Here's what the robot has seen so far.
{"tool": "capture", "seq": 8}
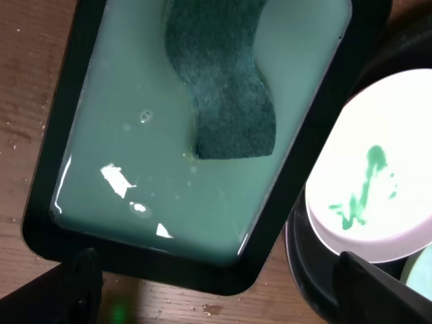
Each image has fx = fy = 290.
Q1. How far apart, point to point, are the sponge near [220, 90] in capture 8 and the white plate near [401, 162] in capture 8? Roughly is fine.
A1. Going straight from the sponge near [220, 90] in capture 8 to the white plate near [401, 162] in capture 8 covers 19 cm.

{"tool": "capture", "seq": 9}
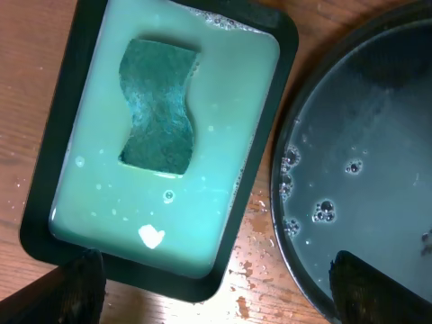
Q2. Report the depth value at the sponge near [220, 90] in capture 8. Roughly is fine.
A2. Along the camera's viewing axis, the sponge near [220, 90] in capture 8 is 21 cm out.

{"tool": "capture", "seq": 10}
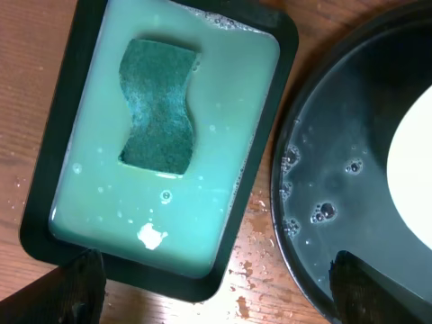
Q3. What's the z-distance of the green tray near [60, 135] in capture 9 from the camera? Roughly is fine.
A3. The z-distance from the camera to the green tray near [60, 135] in capture 9 is 27 cm.

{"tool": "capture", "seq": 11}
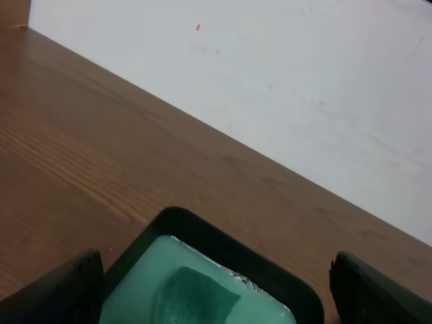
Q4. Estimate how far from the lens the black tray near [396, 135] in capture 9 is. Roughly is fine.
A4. The black tray near [396, 135] in capture 9 sits 29 cm from the camera.

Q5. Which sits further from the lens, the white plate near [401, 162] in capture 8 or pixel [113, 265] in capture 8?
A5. Of the pair pixel [113, 265] in capture 8 and the white plate near [401, 162] in capture 8, the one farther out is the white plate near [401, 162] in capture 8.

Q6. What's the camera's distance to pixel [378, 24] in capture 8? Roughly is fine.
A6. Pixel [378, 24] in capture 8 sits 22 cm from the camera.

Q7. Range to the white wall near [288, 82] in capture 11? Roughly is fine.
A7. The camera's distance to the white wall near [288, 82] in capture 11 comes out to 56 cm.

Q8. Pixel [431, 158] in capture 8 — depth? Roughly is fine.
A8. The depth of pixel [431, 158] in capture 8 is 28 cm.

